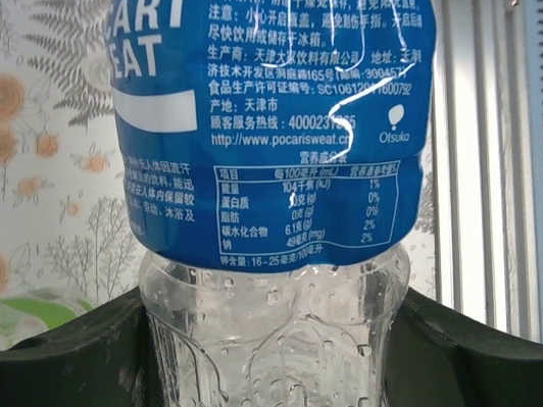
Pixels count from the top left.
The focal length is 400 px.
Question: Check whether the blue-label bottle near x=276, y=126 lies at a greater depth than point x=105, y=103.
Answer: no

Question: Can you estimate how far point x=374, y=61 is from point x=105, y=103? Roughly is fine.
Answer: about 326 millimeters

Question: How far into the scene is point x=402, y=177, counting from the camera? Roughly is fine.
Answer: about 69 millimeters

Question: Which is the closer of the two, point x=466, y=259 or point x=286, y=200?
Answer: point x=286, y=200

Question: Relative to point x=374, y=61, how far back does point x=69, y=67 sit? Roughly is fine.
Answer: about 281 millimeters

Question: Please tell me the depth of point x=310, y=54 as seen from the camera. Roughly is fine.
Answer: about 61 millimeters

